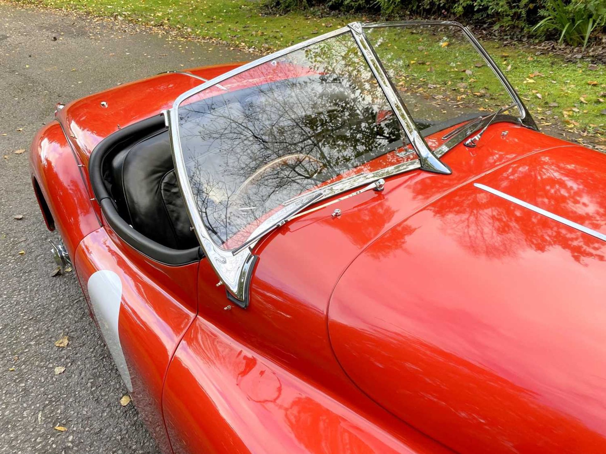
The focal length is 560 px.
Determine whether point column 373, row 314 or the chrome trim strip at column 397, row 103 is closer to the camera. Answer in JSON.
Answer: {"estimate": "point column 373, row 314"}
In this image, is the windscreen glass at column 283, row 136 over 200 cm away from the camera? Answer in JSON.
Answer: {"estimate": false}
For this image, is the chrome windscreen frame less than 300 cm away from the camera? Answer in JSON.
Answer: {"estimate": true}
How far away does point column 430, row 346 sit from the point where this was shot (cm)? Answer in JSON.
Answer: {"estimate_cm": 105}
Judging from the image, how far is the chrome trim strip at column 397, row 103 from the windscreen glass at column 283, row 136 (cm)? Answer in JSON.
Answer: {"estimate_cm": 31}
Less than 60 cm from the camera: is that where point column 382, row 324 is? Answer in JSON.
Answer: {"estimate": false}
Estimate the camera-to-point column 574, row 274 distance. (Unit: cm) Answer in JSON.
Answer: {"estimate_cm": 108}
